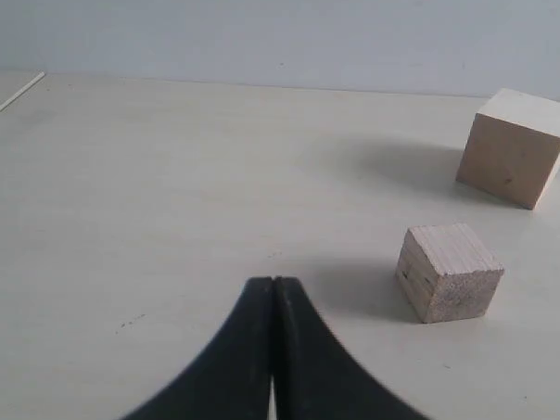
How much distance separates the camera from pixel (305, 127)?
approximately 56.4 cm
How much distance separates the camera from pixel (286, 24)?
approximately 60.5 cm
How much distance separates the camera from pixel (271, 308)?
approximately 9.9 cm
